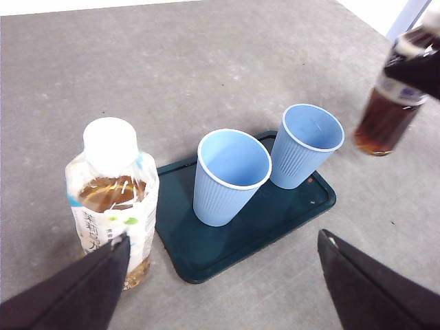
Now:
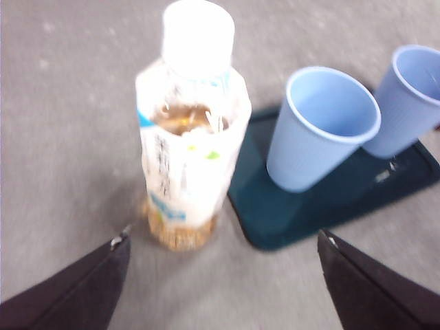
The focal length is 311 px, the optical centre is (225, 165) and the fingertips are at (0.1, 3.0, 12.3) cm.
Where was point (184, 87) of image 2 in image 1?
[104, 175]
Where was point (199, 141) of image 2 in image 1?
[118, 214]
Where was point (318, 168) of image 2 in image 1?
[233, 209]
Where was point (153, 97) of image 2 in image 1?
[79, 184]
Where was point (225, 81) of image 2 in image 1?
[137, 163]
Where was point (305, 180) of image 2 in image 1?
[224, 219]
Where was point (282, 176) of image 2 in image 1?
[206, 217]
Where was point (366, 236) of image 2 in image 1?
[277, 256]
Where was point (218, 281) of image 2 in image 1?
[154, 314]
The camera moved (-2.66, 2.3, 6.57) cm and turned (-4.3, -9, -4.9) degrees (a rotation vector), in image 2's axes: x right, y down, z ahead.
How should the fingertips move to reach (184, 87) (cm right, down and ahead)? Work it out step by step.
Same point in image 1: (104, 175)
Lens distortion: small
Without the rotation = (104, 175) rotated by (4.3, 9, 4.9) degrees = (158, 144)
Shift in y = 144 − 87 = 57 px
Pixels from centre = 144 − 165 = -21 px
Depth = (focal length × move down − pixels from centre × move ahead) / shift = (311 × 2.3 − (-21) × 6.57) / 57 = (715.3 − (-137.97)) / 57 = 853.27 / 57 = 15.0 cm
Right of the camera = (x − centre x) × depth / focal length = (184 − 225) × 15.0 / 311 = -2.0 cm
Down from the camera = (y − centre y) × depth / focal length = (87 − 165) × 15.0 / 311 = -3.8 cm
Offset = (right, down, depth) − fingertips = (-2.0, -3.8, 15.0) − (0.1, 3.0, 12.3) = (-2.1, -6.8, 2.7) cm
Is that point where the fingertips would close? no
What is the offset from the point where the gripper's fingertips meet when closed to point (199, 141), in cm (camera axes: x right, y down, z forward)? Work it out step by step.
Same point in image 1: (118, 214)
Lens distortion: small
Without the rotation = (118, 214) rotated by (4.3, 9, 4.9) degrees = (168, 182)
Shift in y = 182 − 141 = 41 px
Pixels from centre = 182 − 165 = 17 px
Depth = (focal length × move down − pixels from centre × move ahead) / shift = (311 × 2.3 − 17 × 6.57) / 41 = (715.3 − 111.69) / 41 = 603.61 / 41 = 14.7 cm
Right of the camera = (x − centre x) × depth / focal length = (199 − 225) × 14.7 / 311 = -1.2 cm
Down from the camera = (y − centre y) × depth / focal length = (141 − 165) × 14.7 / 311 = -1.1 cm
Offset = (right, down, depth) − fingertips = (-1.2, -1.1, 14.7) − (0.1, 3.0, 12.3) = (-1.3, -4.1, 2.4) cm
Is that point where the fingertips would close? no
